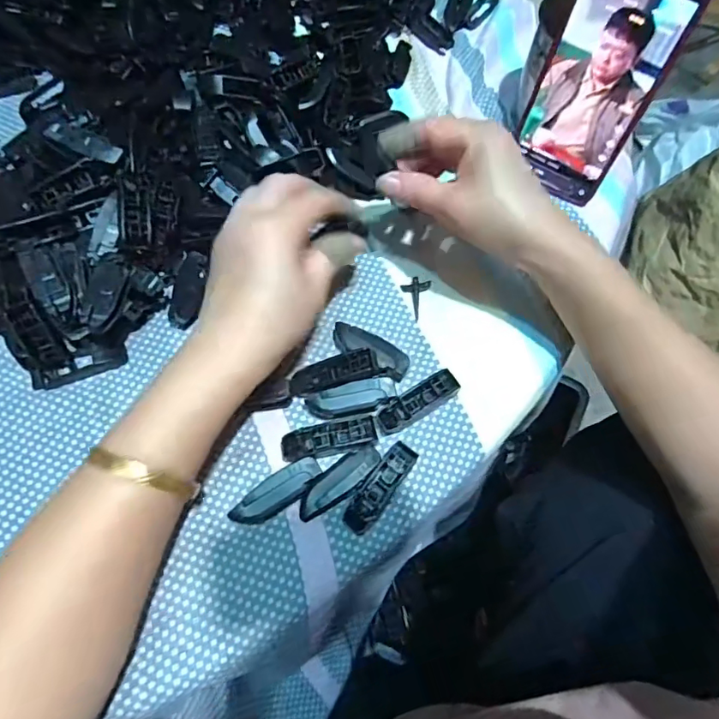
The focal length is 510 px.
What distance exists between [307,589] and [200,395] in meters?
0.12

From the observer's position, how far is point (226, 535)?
30.4 cm

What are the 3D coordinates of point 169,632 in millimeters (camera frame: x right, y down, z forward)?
(-99, 143, 285)

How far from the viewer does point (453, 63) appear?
1.474ft

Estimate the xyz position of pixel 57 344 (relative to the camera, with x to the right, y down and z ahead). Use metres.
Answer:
(-0.180, -0.010, 0.321)

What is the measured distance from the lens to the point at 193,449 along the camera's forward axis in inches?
10.04

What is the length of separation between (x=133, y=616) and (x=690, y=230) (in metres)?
1.02

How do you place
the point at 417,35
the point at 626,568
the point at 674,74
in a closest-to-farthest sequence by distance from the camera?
the point at 626,568, the point at 417,35, the point at 674,74

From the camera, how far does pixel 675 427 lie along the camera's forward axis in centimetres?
29.3

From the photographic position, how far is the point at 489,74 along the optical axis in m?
0.45

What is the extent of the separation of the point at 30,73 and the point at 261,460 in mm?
399

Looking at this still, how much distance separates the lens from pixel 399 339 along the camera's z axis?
34.8cm

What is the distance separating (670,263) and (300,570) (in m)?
0.94

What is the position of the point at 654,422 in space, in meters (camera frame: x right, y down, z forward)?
(0.181, 0.038, 0.299)

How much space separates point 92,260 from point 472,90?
337 mm

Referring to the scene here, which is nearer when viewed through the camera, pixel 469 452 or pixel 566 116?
pixel 469 452

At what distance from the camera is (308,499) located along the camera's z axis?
0.966 feet

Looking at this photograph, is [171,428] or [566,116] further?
[566,116]

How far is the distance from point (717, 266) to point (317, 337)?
852mm

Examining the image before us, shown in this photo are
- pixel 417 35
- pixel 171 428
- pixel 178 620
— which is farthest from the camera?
pixel 417 35

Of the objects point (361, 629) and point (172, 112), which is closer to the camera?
point (172, 112)

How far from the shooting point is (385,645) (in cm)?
73.7

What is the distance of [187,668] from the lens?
28.0 cm
